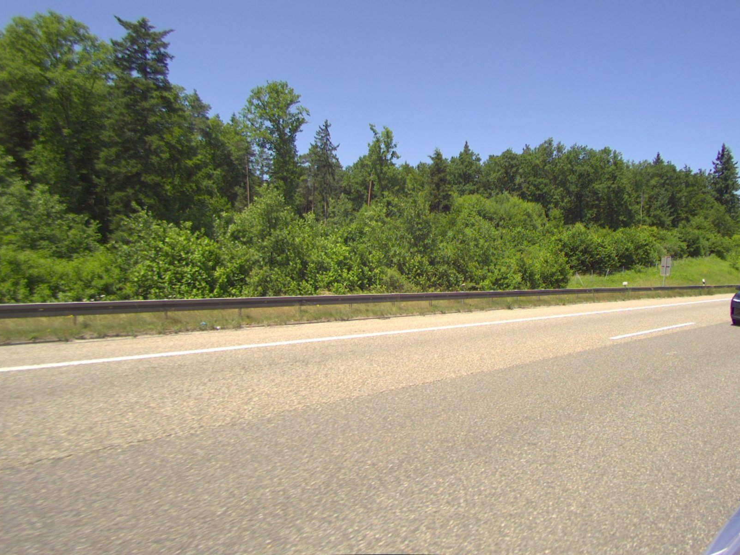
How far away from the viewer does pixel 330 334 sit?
35.4ft

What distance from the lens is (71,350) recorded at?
8533mm

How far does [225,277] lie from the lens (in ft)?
54.4

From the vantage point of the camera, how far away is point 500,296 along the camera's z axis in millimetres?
21579

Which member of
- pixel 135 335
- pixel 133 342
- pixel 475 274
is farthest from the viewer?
pixel 475 274

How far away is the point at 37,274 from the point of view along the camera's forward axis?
1359 cm

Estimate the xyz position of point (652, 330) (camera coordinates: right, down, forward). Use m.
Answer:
(7.47, 1.35, 11.85)

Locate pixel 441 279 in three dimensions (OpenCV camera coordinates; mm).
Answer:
(3718, 100, 23447)

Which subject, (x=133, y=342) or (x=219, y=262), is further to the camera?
(x=219, y=262)

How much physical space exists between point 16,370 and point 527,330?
10.4 m

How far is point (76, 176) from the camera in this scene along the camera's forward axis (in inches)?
1929

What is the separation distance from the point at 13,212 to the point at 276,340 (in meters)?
33.0

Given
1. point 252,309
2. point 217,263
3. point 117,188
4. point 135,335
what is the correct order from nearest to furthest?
point 135,335
point 252,309
point 217,263
point 117,188

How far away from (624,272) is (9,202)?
183ft

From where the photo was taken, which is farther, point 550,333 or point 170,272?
point 170,272

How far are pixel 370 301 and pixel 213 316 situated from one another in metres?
6.12

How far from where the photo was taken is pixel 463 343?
9532mm

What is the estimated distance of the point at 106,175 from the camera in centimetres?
4465

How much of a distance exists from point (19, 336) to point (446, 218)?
2270 inches

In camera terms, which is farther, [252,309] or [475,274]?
[475,274]

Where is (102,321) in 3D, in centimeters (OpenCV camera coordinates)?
(-631, 100, 1117)

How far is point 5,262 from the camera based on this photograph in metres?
13.2

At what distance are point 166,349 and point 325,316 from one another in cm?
636
